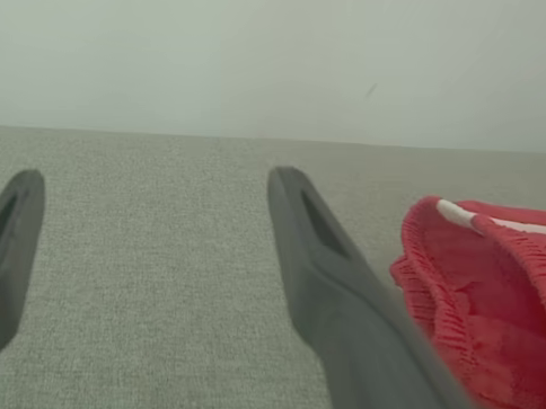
Prompt: pixel (387, 239) further than 26 cm from cam
(yes/no)
Response: Yes.

Prompt: Relative to pixel (384, 325), how far back does pixel (51, 79) sit? No need to be exact.
Response: About 48 cm.

Prompt: When you look at this picture and think about how far things are from the camera, which would you say is nearer, pixel (349, 70) or pixel (16, 215)?
Response: Pixel (16, 215).

